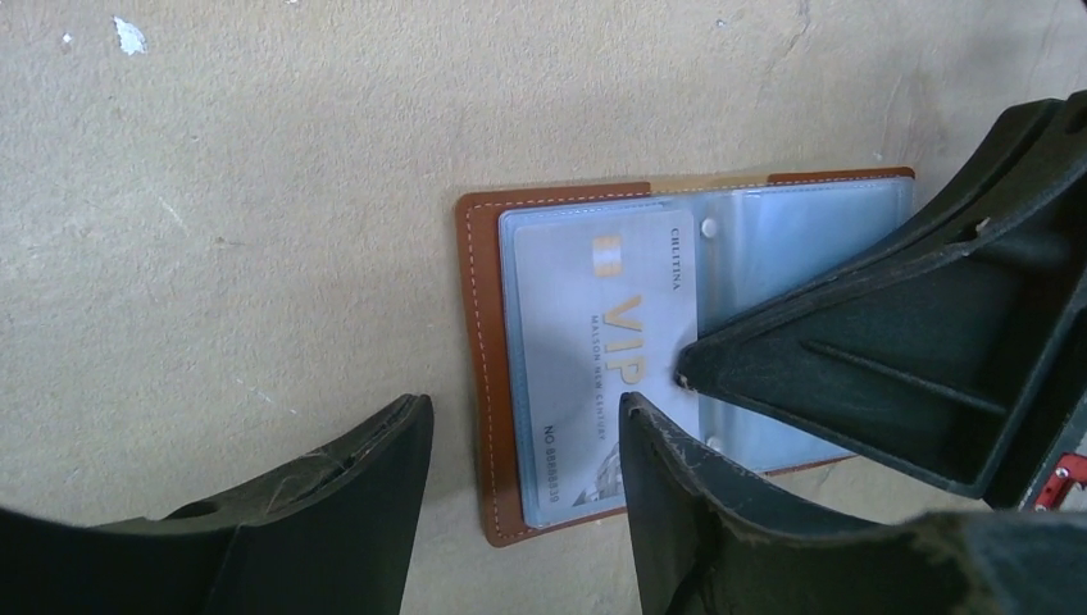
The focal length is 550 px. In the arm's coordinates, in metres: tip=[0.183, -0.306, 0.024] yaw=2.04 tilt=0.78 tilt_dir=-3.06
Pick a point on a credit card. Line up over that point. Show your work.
Credit card: at (597, 263)
Going straight down, the gripper lands at: (513, 397)
Offset right in the picture ≈ 0.023 m
Offset up in the picture ≈ 0.037 m
Picture right, in the arm's axes = (cos(yaw), sin(yaw)) = (cos(2.04), sin(2.04)) = (-0.452, 0.892)
Picture up, in the arm's axes = (-sin(yaw), cos(yaw)) = (-0.892, -0.452)
Move = offset right * picture right + offset up * picture up = 0.023 * (-0.452, 0.892) + 0.037 * (-0.892, -0.452) = (-0.043, 0.004) m
Target = tip + move = (0.183, -0.306) + (-0.043, 0.004) = (0.140, -0.302) m
Length of the move = sqrt((-0.043)^2 + 0.004^2) = 0.043 m
Lined up before the move (within 0.02 m)? 0.043 >= 0.02, so no
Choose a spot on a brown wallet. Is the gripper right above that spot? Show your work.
Brown wallet: at (481, 205)
Going straight down, the gripper lands at: (513, 397)
Offset right in the picture ≈ -0.009 m
Offset up in the picture ≈ 0.053 m
Picture right, in the arm's axes = (cos(yaw), sin(yaw)) = (cos(2.04), sin(2.04)) = (-0.452, 0.892)
Picture up, in the arm's axes = (-sin(yaw), cos(yaw)) = (-0.892, -0.452)
Move = offset right * picture right + offset up * picture up = -0.009 * (-0.452, 0.892) + 0.053 * (-0.892, -0.452) = (-0.043, -0.032) m
Target = tip + move = (0.183, -0.306) + (-0.043, -0.032) = (0.140, -0.338) m
Length of the move = sqrt((-0.043)^2 + (-0.032)^2) = 0.054 m
Lined up (within 0.02 m)? 0.054 >= 0.02, so no
